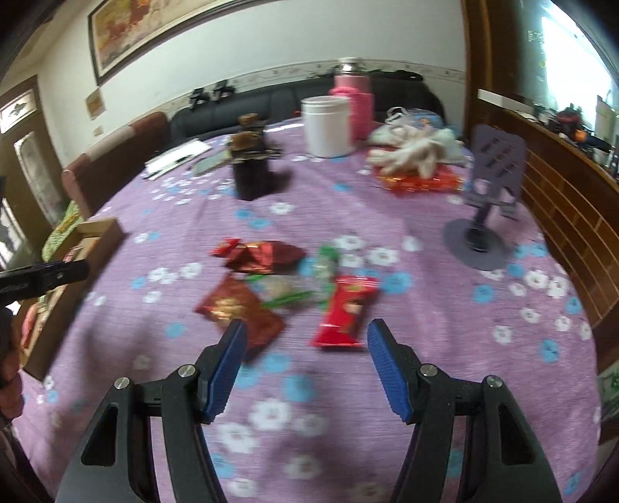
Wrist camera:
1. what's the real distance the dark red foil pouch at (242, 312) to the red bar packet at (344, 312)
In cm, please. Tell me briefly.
Roughly 7.6 cm.
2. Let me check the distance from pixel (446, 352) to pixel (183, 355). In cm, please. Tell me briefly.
They're about 20.6 cm apart.
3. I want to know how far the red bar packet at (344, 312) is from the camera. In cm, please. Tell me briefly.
The camera is 16.2 cm from the red bar packet at (344, 312).
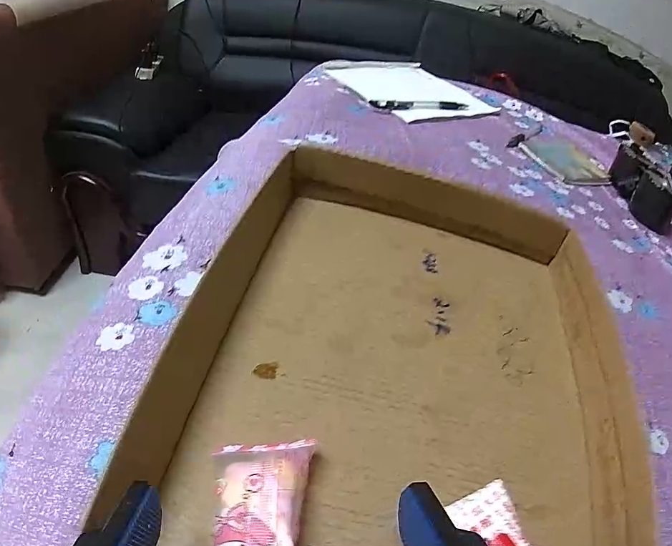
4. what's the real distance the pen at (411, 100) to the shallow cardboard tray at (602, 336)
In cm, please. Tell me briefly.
Roughly 40.2 cm.
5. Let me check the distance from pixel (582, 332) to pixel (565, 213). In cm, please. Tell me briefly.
They're about 18.7 cm apart.
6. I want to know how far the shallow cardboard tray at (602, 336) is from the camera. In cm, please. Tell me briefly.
The camera is 21.5 cm from the shallow cardboard tray at (602, 336).
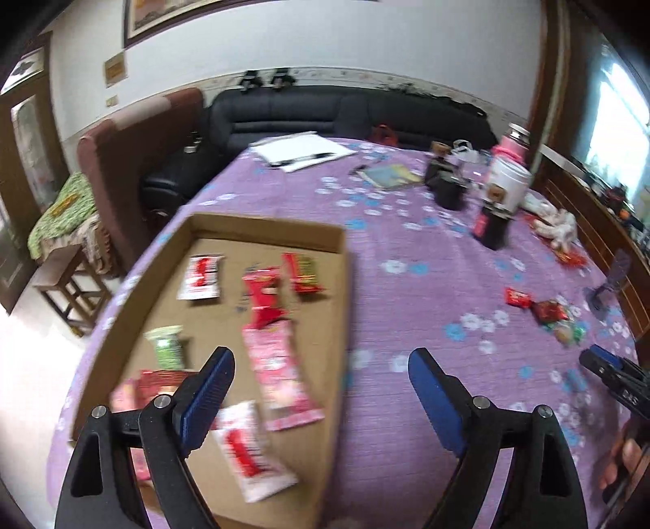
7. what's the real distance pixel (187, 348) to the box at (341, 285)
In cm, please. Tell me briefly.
Roughly 15.7 cm.
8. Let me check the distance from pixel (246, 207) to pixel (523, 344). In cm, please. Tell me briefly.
They're about 42.1 cm apart.
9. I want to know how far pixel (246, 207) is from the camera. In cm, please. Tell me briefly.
The camera is 35.3 cm from pixel (246, 207).
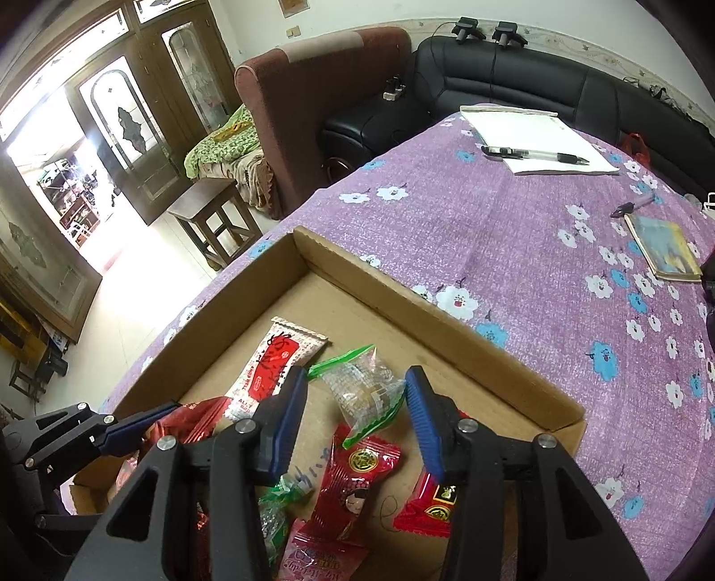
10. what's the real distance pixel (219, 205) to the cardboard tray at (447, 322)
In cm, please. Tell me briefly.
Roughly 115.1 cm.
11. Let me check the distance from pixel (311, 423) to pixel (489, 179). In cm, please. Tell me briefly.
They're about 26.2 cm apart.
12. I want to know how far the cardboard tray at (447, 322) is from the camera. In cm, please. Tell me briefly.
The camera is 12.0 cm from the cardboard tray at (447, 322).
